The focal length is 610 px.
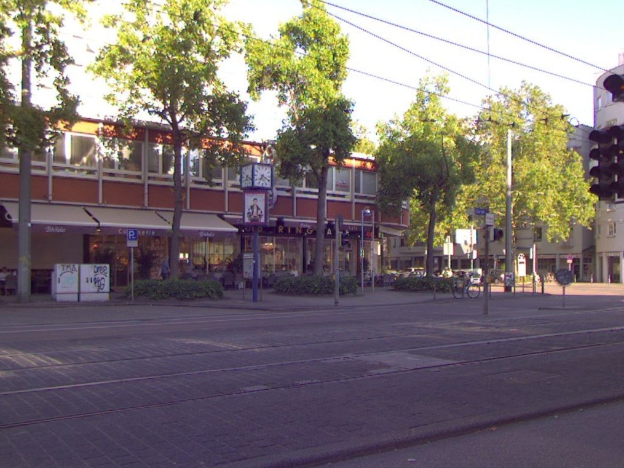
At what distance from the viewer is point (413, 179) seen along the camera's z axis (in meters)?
36.5

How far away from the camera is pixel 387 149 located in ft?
114

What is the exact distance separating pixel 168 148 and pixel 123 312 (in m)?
13.0

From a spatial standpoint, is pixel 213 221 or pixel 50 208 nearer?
pixel 50 208

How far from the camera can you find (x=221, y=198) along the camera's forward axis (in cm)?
3202

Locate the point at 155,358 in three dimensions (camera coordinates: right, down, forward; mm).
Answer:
(-2260, 1719, 8583)

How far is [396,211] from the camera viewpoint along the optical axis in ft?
115

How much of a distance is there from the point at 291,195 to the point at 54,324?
21.0 m

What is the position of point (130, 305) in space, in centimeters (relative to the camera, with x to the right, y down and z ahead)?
(-660, 249, 2167)

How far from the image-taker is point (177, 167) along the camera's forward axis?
26313 millimetres

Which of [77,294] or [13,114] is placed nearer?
[13,114]

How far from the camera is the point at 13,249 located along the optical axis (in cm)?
2732

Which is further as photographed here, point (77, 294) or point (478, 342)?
point (77, 294)

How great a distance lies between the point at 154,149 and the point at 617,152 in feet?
79.5

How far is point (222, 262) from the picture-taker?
1453 inches

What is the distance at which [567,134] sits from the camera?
79.8 m

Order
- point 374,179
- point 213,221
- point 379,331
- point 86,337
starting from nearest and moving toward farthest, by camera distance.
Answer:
point 86,337, point 379,331, point 213,221, point 374,179

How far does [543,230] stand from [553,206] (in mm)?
2907

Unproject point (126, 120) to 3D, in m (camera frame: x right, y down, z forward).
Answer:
(-8.85, -5.15, 28.66)

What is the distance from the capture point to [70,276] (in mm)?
22923

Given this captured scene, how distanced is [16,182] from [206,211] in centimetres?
1082

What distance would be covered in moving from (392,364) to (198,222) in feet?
71.6

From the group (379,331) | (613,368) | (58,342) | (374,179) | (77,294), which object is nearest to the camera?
(613,368)
